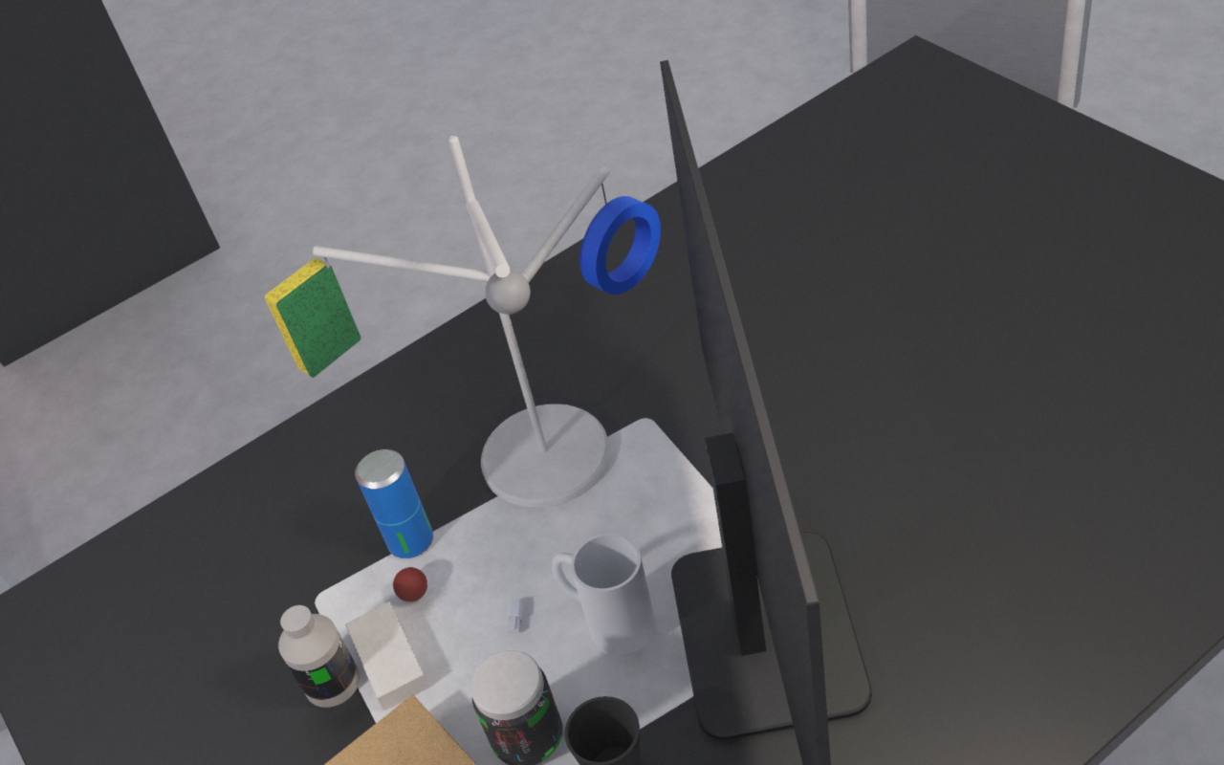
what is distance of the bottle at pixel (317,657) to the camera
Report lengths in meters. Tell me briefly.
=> Around 1.30 meters.
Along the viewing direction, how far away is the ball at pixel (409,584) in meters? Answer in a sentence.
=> Its depth is about 1.41 meters.
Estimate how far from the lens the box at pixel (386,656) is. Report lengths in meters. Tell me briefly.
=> Somewhere near 1.36 meters.
